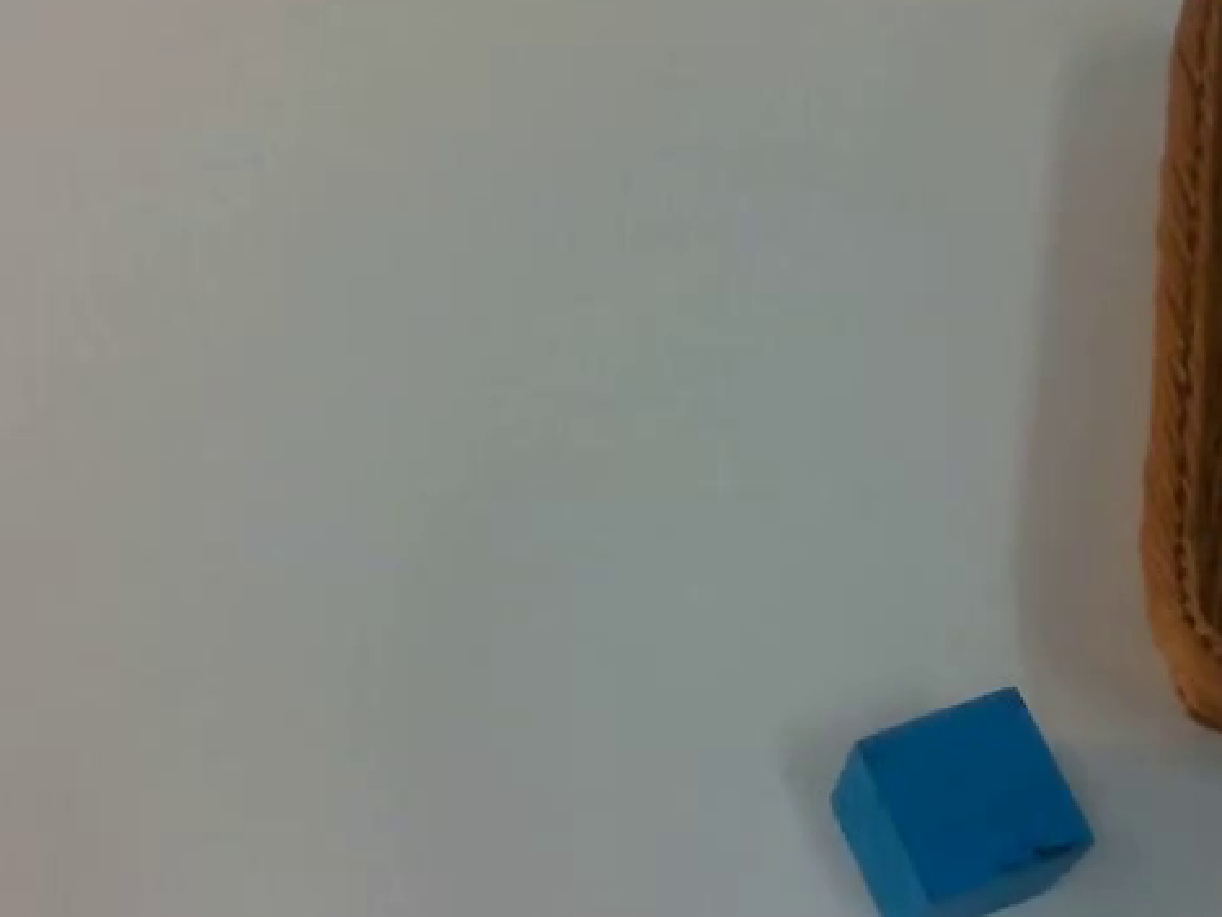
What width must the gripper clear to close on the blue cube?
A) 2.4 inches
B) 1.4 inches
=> A
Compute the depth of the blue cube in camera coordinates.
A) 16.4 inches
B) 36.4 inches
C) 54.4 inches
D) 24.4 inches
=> A
